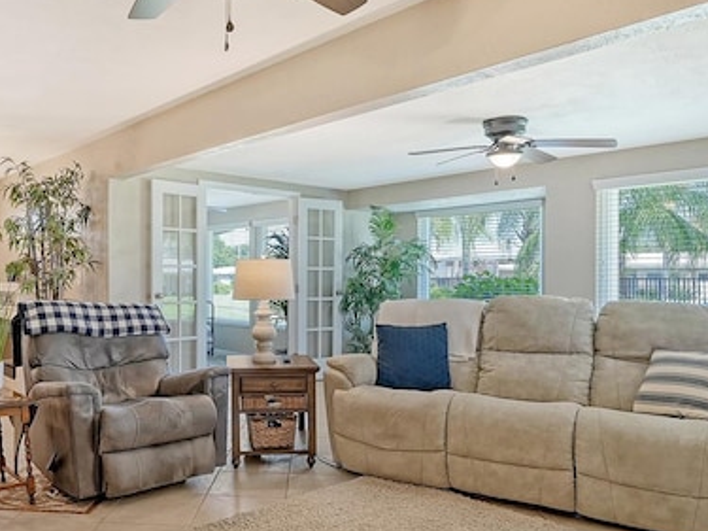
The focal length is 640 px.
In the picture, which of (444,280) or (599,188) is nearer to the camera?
(599,188)

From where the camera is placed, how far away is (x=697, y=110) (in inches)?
178

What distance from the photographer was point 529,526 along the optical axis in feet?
9.94

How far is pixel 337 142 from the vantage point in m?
5.13

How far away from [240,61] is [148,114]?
1.40 m

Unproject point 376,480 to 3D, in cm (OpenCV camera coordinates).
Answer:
(12, 118, 353)

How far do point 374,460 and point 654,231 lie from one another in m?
3.39

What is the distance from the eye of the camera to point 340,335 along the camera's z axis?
7292mm

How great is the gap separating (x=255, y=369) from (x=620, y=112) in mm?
2919

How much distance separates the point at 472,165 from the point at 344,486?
12.3 ft

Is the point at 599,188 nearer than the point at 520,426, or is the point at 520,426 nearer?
the point at 520,426

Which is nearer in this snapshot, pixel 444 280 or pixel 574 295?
pixel 574 295

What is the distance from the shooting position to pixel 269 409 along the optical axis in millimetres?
3772

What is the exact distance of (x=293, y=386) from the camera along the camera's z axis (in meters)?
3.81

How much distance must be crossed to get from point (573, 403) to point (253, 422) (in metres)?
1.77

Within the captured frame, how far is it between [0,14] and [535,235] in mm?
5248

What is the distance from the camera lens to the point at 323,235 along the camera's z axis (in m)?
7.23

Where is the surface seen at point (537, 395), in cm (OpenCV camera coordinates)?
(102, 74, 378)

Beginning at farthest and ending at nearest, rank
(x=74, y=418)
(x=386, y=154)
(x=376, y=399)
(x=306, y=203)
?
(x=306, y=203) > (x=386, y=154) > (x=376, y=399) > (x=74, y=418)

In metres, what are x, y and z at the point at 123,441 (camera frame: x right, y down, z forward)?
(-1.14, 0.87, 2.99)

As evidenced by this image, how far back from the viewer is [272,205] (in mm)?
8347

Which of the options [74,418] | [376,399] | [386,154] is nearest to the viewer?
[74,418]

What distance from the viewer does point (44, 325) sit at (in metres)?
3.31
